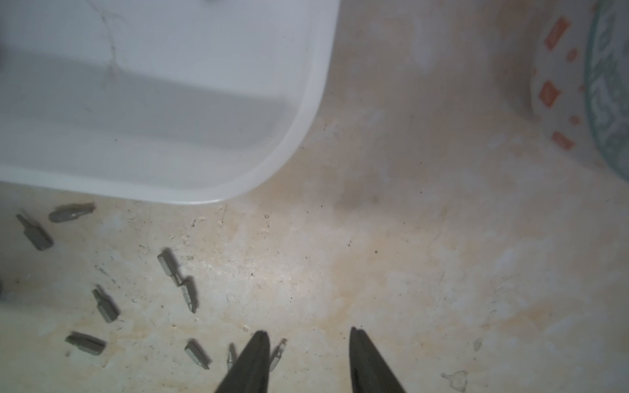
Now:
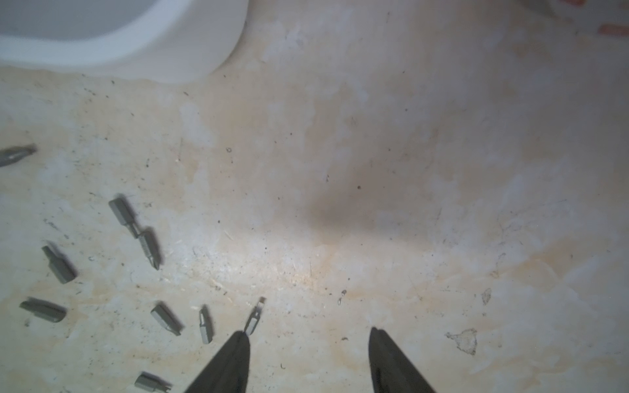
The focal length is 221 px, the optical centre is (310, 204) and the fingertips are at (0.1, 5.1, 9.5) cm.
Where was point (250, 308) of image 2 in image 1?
[273, 348]
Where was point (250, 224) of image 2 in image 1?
[279, 277]
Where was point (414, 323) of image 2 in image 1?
[414, 364]
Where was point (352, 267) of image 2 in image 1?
[365, 316]
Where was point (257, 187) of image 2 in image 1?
[288, 247]
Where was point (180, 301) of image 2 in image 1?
[211, 339]
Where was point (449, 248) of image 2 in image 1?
[449, 304]
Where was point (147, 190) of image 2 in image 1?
[191, 245]
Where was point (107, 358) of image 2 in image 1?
[139, 386]
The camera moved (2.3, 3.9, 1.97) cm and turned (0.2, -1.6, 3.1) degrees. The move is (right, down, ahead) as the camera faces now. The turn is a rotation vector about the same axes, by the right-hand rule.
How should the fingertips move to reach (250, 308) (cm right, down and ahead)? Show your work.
Match in image 1: (273, 348)
Lens distortion: small, but non-square pixels can throw off triangulation
Depth by eye ≈ 15.4 cm
Right of the camera ≈ -4.2 cm
Down from the camera ≈ 6.8 cm
Offset = (right, down, depth) − fingertips = (-4.2, 6.8, 15.4) − (0.1, 5.1, 9.5) = (-4.3, 1.7, 5.9) cm
Is that point where the fingertips would close? no
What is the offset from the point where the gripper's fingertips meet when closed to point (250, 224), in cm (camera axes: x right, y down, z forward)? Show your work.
Match in image 1: (279, 277)
Lens distortion: small, but non-square pixels can throw off triangulation
Depth by eye ≈ 13.9 cm
Right of the camera = (x − centre x) × depth ÷ focal length = (250 − 310) × 13.9 ÷ 221 = -3.8 cm
Down from the camera = (y − centre y) × depth ÷ focal length = (224 − 204) × 13.9 ÷ 221 = 1.3 cm
Offset = (right, down, depth) − fingertips = (-3.8, 1.3, 13.9) − (0.1, 5.1, 9.5) = (-3.9, -3.8, 4.4) cm
Is that point where the fingertips would close? no
